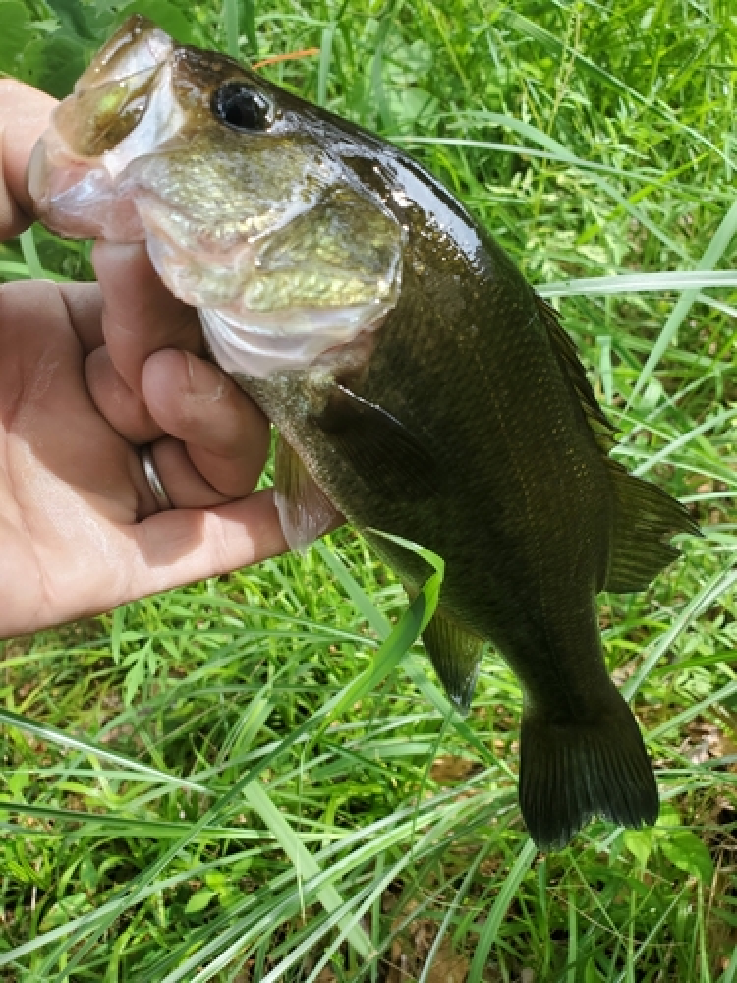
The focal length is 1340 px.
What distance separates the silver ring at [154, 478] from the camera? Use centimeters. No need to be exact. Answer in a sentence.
The silver ring at [154, 478] lies at roughly 38 cm from the camera.
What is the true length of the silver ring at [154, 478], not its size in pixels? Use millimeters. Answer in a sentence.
From one end to the other, the silver ring at [154, 478] is roughly 19 mm.
